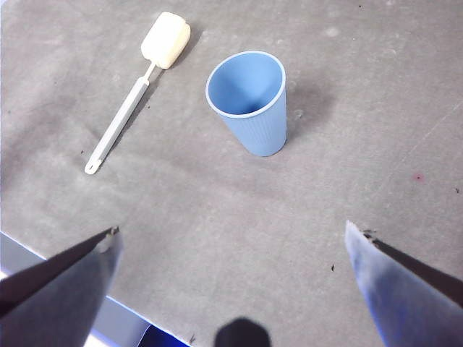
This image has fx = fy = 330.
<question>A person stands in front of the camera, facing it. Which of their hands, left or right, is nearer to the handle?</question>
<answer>right</answer>
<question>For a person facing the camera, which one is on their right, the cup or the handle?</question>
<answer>the handle</answer>
